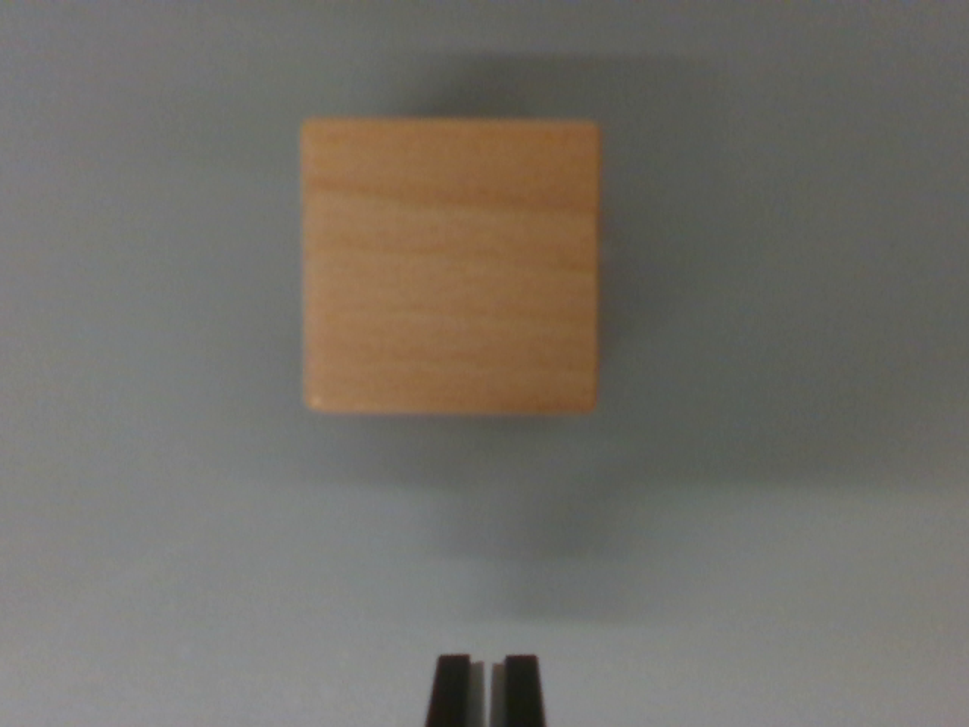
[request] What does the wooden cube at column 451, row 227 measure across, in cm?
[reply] 4.3 cm
